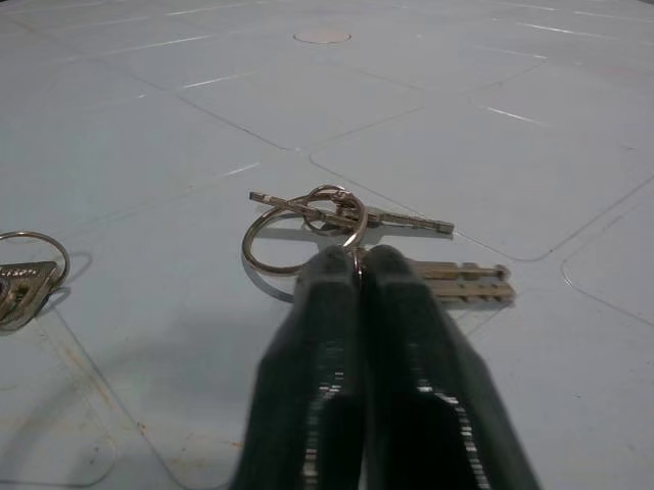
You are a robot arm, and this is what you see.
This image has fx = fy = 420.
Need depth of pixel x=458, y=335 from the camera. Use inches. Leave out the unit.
3.1
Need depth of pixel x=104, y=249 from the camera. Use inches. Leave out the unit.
5.3
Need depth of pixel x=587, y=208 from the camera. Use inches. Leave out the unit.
5.9
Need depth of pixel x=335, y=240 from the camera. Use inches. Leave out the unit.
5.5
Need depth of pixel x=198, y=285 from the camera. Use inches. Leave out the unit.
4.8
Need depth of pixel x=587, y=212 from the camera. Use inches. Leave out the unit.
5.8
